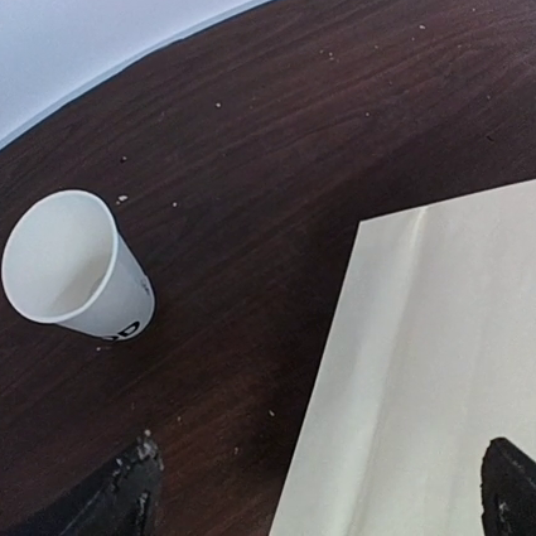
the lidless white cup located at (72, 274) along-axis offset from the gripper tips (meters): 0.19
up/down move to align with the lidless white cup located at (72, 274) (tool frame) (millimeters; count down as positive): 54
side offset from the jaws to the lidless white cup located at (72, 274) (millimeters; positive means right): -194
